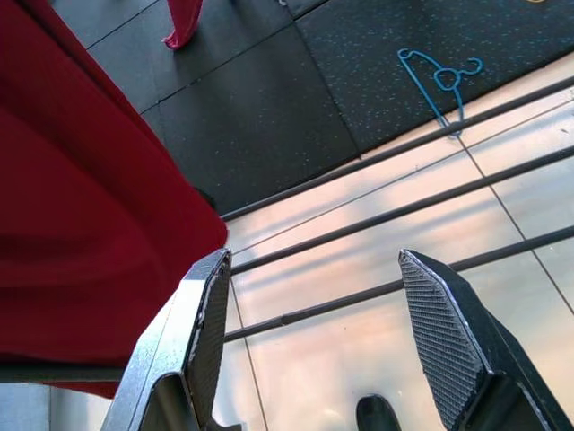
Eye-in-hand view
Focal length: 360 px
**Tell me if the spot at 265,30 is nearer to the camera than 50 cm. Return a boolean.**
False

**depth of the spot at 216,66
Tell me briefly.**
100.2 cm, roughly.

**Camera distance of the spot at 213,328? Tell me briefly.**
About 8.6 cm.

